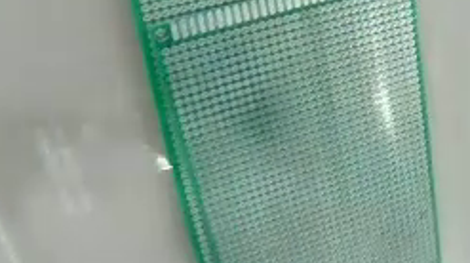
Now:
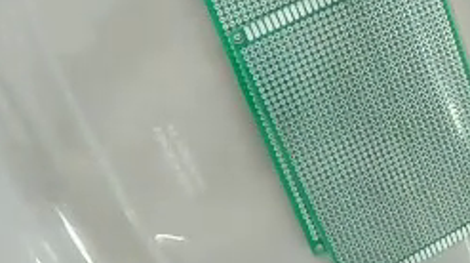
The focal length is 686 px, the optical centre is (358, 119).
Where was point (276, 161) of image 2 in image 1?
[183, 190]
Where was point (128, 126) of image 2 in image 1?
[7, 123]
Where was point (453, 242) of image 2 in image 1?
out of view
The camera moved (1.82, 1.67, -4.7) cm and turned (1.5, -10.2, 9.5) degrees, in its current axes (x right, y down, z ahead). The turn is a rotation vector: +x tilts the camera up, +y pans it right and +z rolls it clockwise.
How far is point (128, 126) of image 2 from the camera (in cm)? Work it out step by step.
Match in image 1: (7, 123)
Lens distortion: too large to triangulate
Estimated depth ≈ 23.3 cm
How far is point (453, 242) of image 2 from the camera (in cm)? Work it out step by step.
Match in image 1: out of view, so can't triangulate
Estimated depth ≈ 28.6 cm
